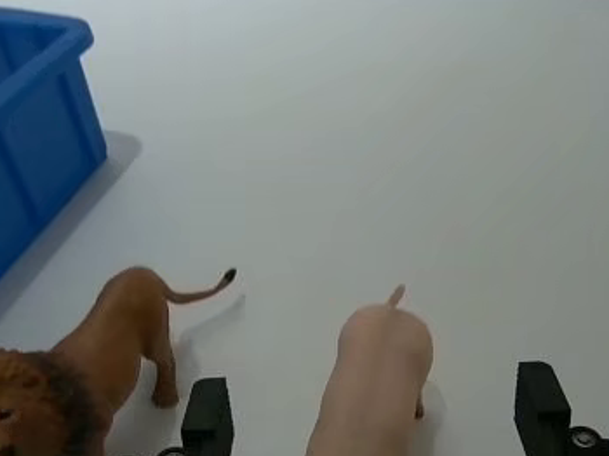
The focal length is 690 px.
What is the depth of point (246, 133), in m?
0.371
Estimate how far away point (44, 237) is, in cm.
31.3
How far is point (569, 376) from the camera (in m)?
0.250
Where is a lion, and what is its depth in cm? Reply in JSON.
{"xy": [80, 380], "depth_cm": 18.8}
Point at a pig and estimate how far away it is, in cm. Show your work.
Position in the image: (366, 425)
Endpoints: (321, 402), (412, 440)
Size in pixels = √((412 - 321)² + (440 - 402)²) = 99 px
Actual size ≈ 2.9 cm
Distance = focal length × actual size / size in pixels = 690 × 2.9 / 99 = 20.2 cm
